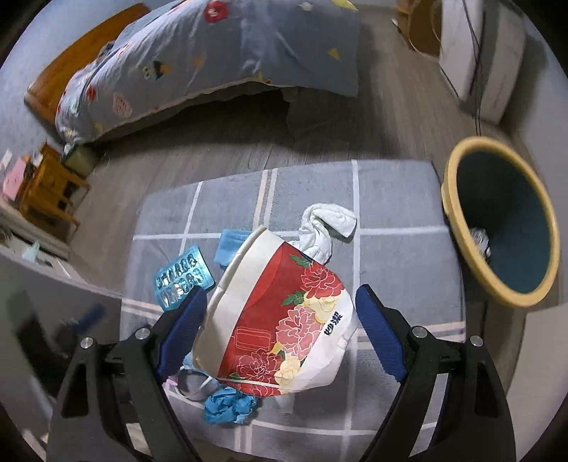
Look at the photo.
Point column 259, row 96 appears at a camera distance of 804 millimeters.
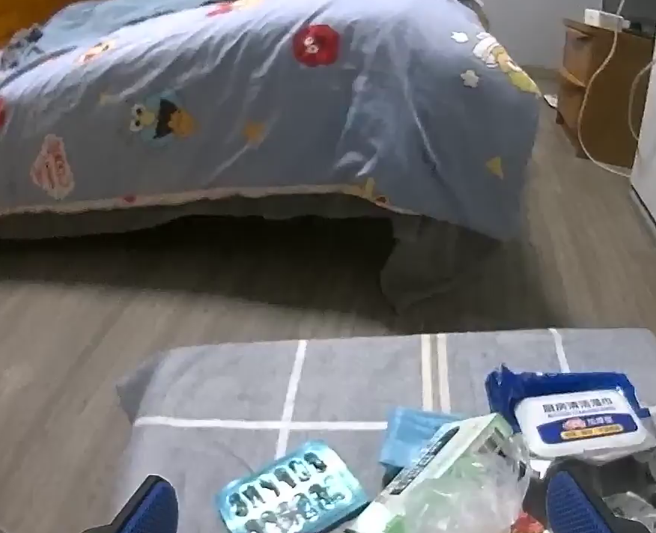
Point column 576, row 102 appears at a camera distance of 1464 millimeters.
